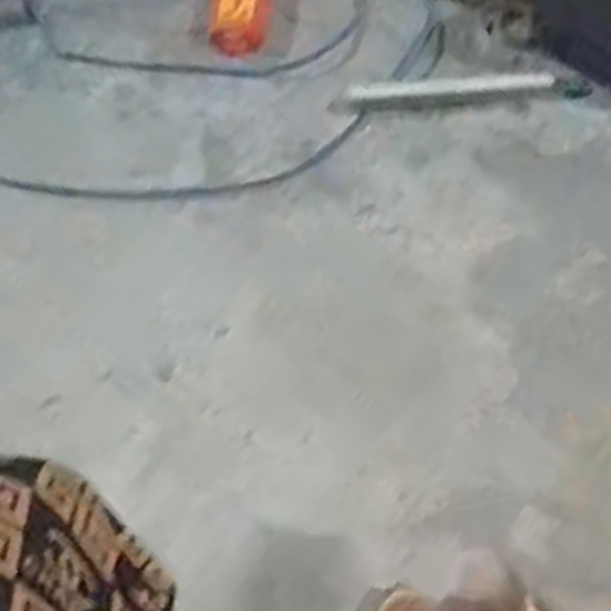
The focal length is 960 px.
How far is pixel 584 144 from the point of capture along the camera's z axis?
945mm

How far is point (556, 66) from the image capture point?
1.02 m

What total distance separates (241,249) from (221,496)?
0.847 feet

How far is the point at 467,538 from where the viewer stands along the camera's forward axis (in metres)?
0.73

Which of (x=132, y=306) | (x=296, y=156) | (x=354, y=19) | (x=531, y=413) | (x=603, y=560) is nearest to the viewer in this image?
(x=603, y=560)

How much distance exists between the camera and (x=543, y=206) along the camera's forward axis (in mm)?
905

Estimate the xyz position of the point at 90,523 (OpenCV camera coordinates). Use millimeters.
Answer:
(-98, 100, 450)

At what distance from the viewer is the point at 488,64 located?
1.03 m

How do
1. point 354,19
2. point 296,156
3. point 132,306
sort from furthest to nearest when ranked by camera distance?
1. point 354,19
2. point 296,156
3. point 132,306

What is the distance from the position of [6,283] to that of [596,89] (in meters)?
0.62

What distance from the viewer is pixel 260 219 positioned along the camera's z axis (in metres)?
0.94

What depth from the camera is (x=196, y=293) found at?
0.89 metres

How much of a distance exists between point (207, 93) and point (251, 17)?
10.8 cm

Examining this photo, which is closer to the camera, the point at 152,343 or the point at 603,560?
the point at 603,560

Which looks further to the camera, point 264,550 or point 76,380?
point 76,380

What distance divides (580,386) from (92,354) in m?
0.42

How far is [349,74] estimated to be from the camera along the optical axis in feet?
3.46

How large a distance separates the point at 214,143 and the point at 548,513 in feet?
1.68

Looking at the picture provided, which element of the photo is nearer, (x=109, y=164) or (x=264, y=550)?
(x=264, y=550)

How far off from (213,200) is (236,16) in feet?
0.84

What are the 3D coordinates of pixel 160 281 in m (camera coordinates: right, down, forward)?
(-0.133, -0.021, 0.902)

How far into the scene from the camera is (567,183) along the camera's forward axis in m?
0.92

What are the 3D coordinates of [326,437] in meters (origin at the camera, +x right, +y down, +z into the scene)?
(0.017, 0.108, 0.784)
